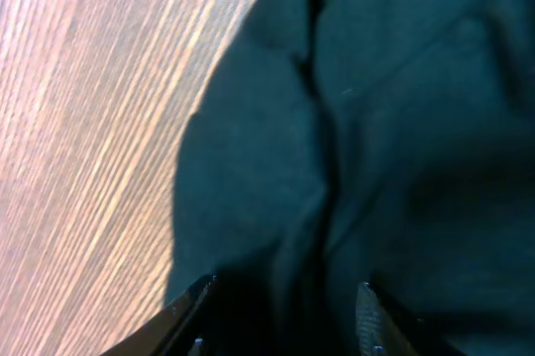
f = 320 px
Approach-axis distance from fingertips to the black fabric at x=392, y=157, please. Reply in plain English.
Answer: About 24mm, forward only.
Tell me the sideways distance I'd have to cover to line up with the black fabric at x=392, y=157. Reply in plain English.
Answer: Best guess: 33mm to the right.
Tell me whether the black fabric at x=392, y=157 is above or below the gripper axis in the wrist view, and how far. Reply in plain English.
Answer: Just 33mm up.
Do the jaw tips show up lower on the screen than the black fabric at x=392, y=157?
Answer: Yes.
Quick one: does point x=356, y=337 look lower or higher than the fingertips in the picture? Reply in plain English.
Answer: In the picture, point x=356, y=337 appears lower than the fingertips.
